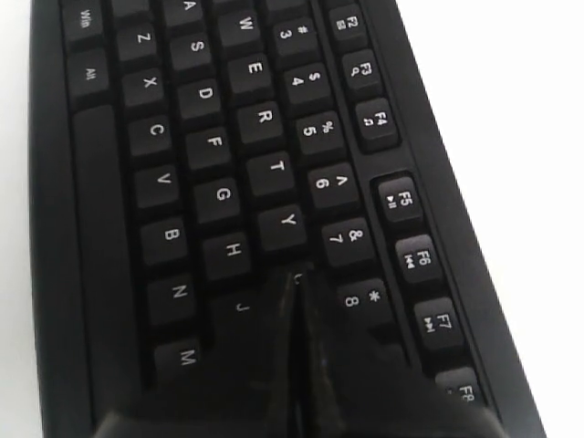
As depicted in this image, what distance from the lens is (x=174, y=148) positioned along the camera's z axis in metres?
0.156

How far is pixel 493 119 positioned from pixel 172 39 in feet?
0.404

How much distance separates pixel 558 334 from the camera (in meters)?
0.149

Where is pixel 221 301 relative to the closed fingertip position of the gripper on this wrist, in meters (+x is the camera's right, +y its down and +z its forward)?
(-0.023, -0.003, 0.019)

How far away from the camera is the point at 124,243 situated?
14.8 cm

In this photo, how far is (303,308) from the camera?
9.6 centimetres

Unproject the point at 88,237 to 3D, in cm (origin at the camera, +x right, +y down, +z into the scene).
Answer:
(-6.8, 1.2, 15.1)

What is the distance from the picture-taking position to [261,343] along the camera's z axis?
0.078 m

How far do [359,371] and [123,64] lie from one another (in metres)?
0.144

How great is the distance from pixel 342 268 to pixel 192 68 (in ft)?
0.292

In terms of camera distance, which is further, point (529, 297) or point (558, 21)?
point (558, 21)

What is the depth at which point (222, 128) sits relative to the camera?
0.155 meters

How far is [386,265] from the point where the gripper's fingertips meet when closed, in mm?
36

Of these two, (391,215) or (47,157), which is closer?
(391,215)

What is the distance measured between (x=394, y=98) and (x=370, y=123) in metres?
0.014

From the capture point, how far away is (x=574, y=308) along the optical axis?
15.1 centimetres

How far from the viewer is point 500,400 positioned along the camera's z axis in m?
0.125

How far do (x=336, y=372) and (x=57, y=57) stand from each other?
0.165 metres

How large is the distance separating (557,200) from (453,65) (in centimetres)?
6.3

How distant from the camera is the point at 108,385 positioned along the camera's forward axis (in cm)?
13.6

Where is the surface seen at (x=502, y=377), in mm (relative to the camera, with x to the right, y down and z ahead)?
(59, 49, 127)

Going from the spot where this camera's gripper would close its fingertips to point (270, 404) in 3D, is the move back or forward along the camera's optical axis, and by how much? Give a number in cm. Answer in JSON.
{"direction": "back", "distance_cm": 6.4}

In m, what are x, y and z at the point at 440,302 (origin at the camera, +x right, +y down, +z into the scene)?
(0.043, 0.030, 0.132)

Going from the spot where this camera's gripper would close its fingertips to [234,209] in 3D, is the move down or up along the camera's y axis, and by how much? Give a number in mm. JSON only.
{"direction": "up", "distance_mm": 31}

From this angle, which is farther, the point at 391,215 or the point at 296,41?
the point at 296,41
